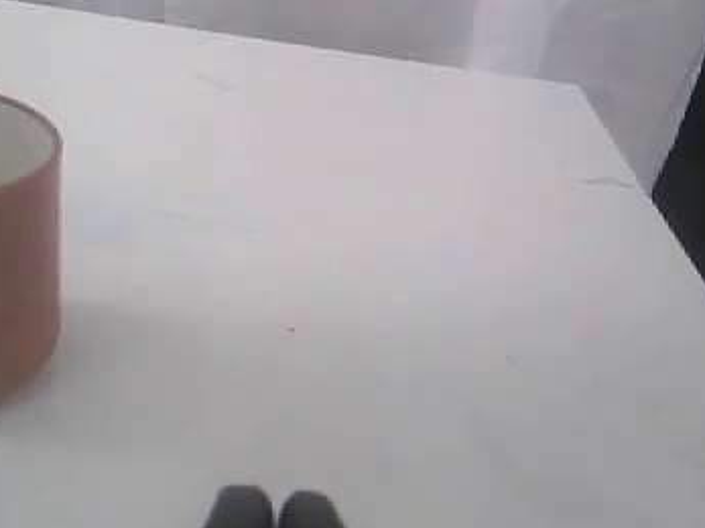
Query: What depth does the camera see the surface at x=612, y=419 at, in mm?
Result: About 429 millimetres
Query: camera to the surface at x=332, y=455 distance pls
(in mm)
Result: About 374 millimetres
Query: Depth-wise, which is further back, the surface at x=506, y=222 or the surface at x=578, y=25?
Result: The surface at x=578, y=25
Query: Tell which is farther away: the surface at x=126, y=480 or the surface at x=372, y=128.
Result: The surface at x=372, y=128
Query: Estimate the distance between the camera and the surface at x=250, y=25. (in mm)
Result: About 818 millimetres
